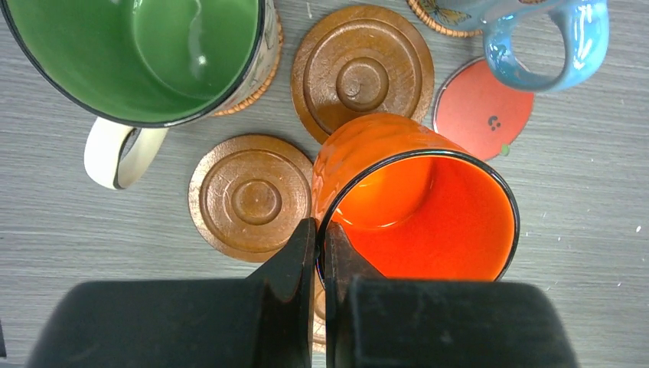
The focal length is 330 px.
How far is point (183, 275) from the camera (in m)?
0.293
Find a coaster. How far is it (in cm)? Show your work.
Position in the image: (363, 73)
Opposite edges: (290, 84), (430, 54)
Apparent size = √((430 - 290)² + (84 - 54)²) = 143 px
Real size ≈ 10.6 cm
Depth = focal length × real size / apparent size = 330 × 10.6 / 143 = 24.5 cm
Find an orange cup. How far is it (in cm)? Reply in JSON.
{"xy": [420, 202], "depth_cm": 20.6}
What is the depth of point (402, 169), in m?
0.198
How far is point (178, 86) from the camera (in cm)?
23.0
